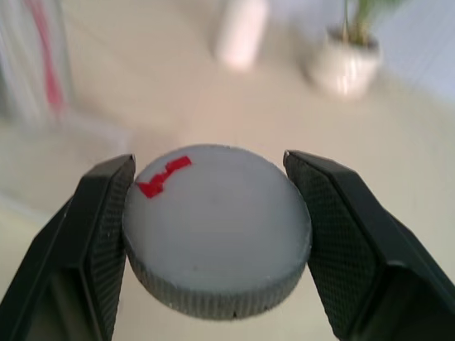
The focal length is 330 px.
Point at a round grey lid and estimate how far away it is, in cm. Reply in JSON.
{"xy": [217, 224], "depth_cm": 7.7}
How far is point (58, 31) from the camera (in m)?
0.172
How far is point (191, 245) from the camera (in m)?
0.073
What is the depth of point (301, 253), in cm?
7.1
